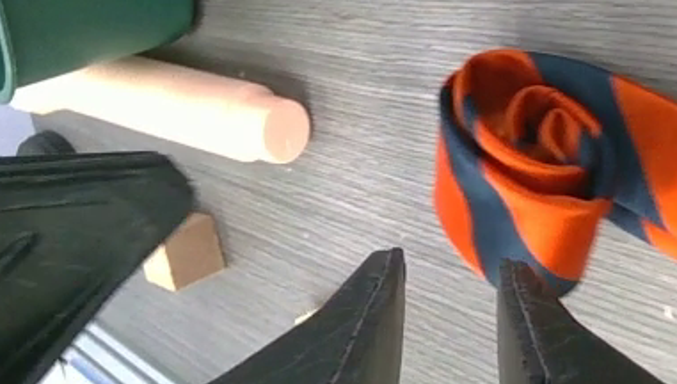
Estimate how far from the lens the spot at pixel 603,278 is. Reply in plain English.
The depth is 22.2 cm.
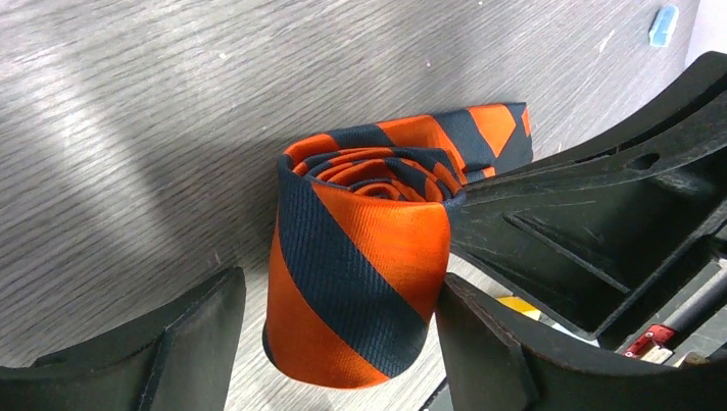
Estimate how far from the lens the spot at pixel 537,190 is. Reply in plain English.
The depth is 15.8 cm.
